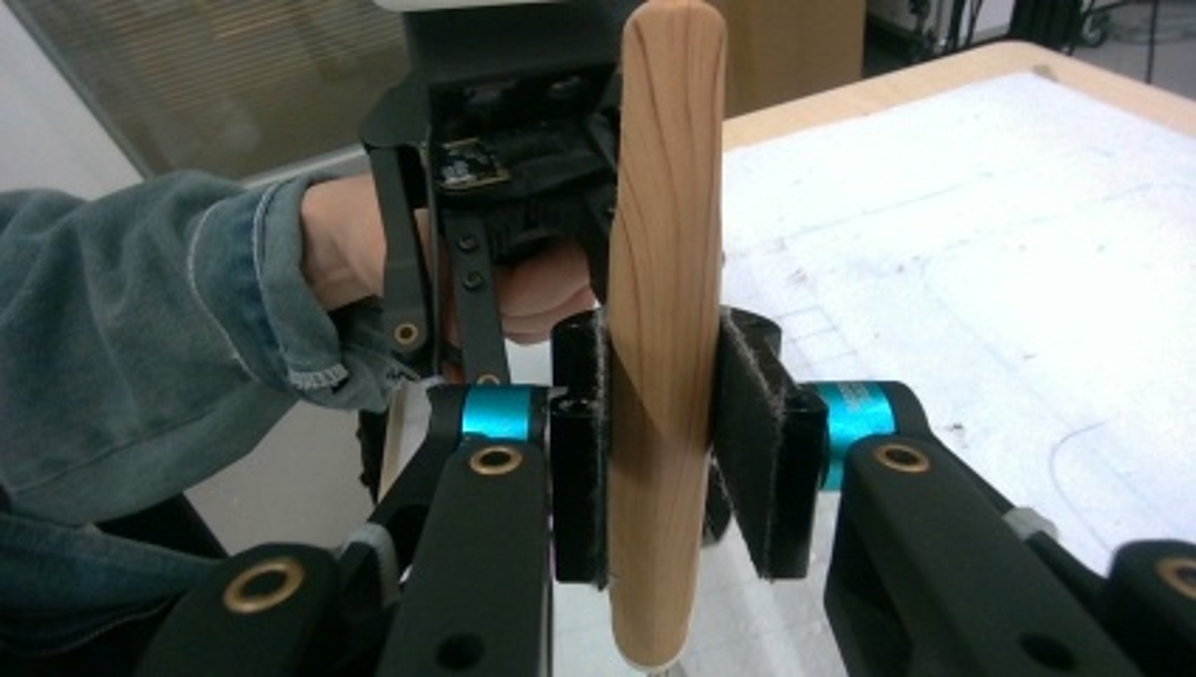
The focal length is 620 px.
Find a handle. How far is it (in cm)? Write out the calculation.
Location: (664, 283)
Opposite edges: (606, 332), (716, 335)
Apparent size = √((716 − 606)² + (335 − 332)²) = 110 px
Actual size ≈ 1.5 cm
Depth = focal length × actual size / apparent size = 620 × 1.5 / 110 = 8.5 cm
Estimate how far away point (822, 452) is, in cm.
7.5
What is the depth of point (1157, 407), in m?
0.249
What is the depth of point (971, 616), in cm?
4.8
